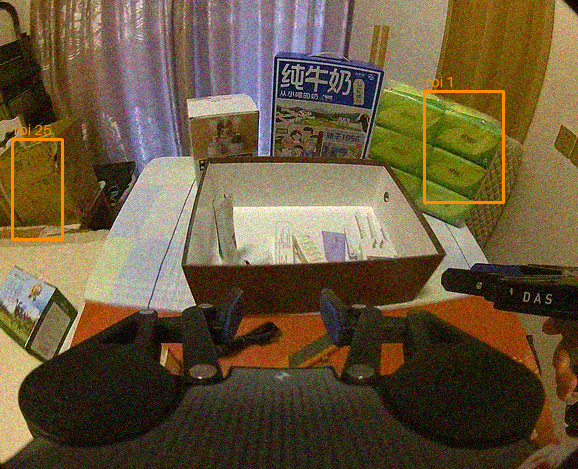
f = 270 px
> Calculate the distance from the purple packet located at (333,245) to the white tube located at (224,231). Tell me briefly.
Looks like 18.7 cm.
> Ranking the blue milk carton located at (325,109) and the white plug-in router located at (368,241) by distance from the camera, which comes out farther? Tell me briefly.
The more distant is the blue milk carton.
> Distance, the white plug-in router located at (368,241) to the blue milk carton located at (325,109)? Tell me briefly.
Around 29.4 cm.
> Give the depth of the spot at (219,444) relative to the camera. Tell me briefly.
Around 3.8 cm.
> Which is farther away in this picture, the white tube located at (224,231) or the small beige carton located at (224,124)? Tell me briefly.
It would be the small beige carton.
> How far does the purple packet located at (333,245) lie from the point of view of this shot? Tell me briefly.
Roughly 45.1 cm.
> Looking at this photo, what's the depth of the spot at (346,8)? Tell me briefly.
I'd estimate 96.7 cm.
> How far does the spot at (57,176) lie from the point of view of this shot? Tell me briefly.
74.6 cm.
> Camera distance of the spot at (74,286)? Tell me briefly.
Close to 64.1 cm.
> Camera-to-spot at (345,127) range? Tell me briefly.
It's roughly 55.4 cm from the lens.
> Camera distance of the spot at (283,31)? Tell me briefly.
About 106.5 cm.
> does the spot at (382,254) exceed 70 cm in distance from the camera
no
